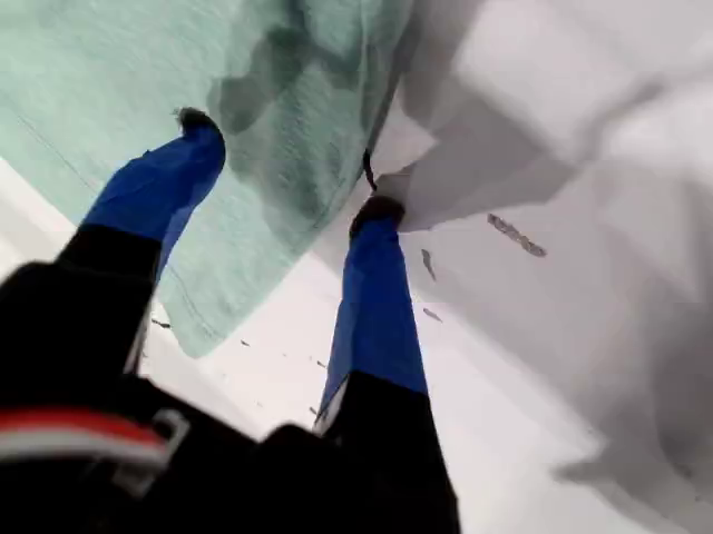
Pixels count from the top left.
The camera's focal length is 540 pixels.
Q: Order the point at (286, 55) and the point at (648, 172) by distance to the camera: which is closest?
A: The point at (648, 172) is in front.
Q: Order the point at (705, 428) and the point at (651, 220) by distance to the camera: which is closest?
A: The point at (651, 220) is in front.
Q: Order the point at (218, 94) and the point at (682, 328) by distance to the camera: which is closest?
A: The point at (682, 328) is in front.
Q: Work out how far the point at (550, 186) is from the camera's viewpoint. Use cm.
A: The depth is 13.0 centimetres.
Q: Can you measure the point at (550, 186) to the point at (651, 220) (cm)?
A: 2.3 centimetres
